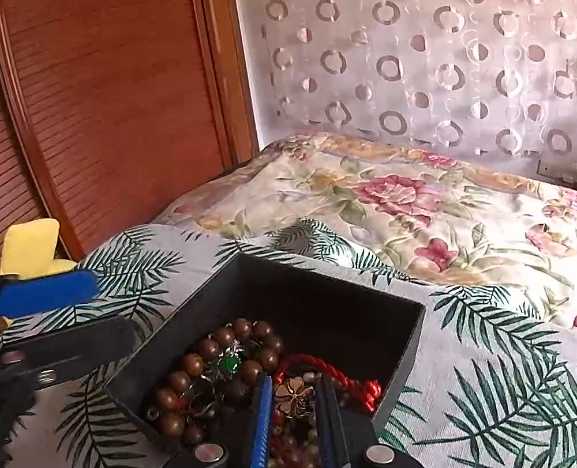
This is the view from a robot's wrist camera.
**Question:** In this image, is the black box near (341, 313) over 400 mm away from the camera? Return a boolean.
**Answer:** False

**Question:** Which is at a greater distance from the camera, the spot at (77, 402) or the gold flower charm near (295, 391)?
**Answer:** The spot at (77, 402)

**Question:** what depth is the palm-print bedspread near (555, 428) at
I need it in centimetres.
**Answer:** 14.6 cm

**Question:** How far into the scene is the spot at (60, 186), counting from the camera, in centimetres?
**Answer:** 78.8 cm

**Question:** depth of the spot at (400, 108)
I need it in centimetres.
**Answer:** 185.1 cm

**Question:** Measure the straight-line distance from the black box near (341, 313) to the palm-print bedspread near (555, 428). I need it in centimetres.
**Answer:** 15.8 cm

